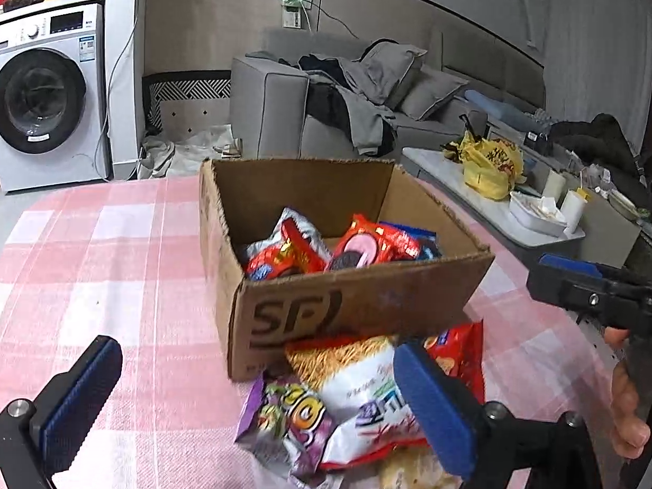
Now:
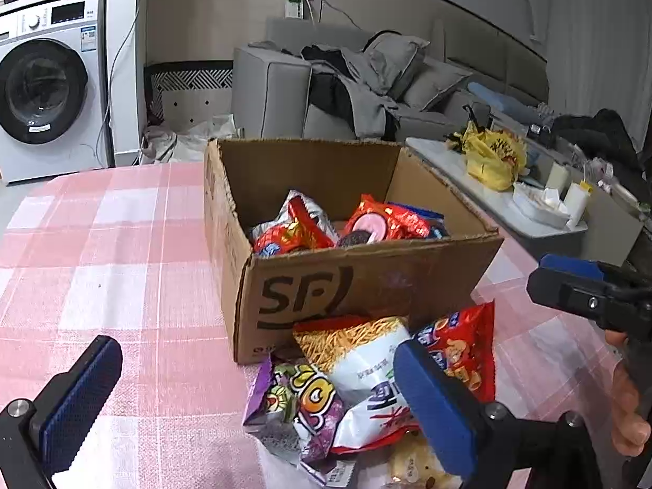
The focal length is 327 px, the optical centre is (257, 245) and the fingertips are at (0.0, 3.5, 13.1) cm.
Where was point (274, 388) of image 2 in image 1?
[264, 407]
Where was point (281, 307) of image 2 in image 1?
[272, 329]
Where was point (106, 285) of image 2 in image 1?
[103, 302]
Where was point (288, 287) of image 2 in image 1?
[279, 309]
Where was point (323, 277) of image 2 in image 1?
[313, 300]
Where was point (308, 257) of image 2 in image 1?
[297, 282]
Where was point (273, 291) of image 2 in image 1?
[264, 314]
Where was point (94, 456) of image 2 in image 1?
[92, 468]
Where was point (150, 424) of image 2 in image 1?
[147, 438]
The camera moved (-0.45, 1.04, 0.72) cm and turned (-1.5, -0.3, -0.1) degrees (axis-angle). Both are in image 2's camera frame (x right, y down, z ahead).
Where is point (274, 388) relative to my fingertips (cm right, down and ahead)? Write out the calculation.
In image 1: (264, 407)
Lens distortion: too large to triangulate
Depth by eye ≈ 19.6 cm
Right of the camera ≈ 1.1 cm
Down from the camera ≈ 9.2 cm
Offset = (right, down, depth) - fingertips = (1.1, 9.2, 19.6) - (0.0, 3.5, 13.1) = (1.1, 5.7, 6.5) cm
Would the fingertips close on that exact spot? no
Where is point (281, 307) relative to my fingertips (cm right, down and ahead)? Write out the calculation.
In image 1: (272, 329)
Lens distortion: small
Without the rotation = (272, 329) rotated by (1.5, 0.3, 0.1) degrees = (273, 320)
Disparity in y = 320 - 307 = 13 px
Pixels from centre = 320 - 245 = 75 px
Depth = (focal length × move down - pixels from centre × move ahead) / disparity = (327 × 1.04 - 75 × 0.72) / 13 = (340.08 - 54) / 13 = 286.08 / 13 = 22.0 cm
Right of the camera = (x - centre x) × depth / focal length = (281 - 257) × 22.0 / 327 = 1.6 cm
Down from the camera = (y - centre y) × depth / focal length = (307 - 245) × 22.0 / 327 = 4.2 cm
Offset = (right, down, depth) - fingertips = (1.6, 4.2, 22.0) - (0.0, 3.5, 13.1) = (1.6, 0.7, 8.9) cm
Would the fingertips close on that exact spot? no
